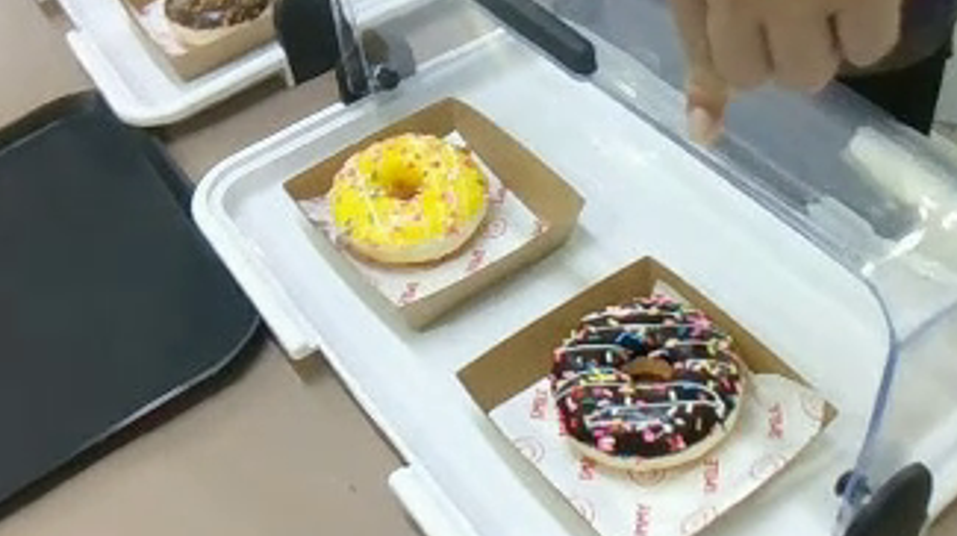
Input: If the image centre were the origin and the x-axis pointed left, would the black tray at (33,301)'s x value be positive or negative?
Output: positive
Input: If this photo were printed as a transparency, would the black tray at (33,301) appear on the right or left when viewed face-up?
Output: left
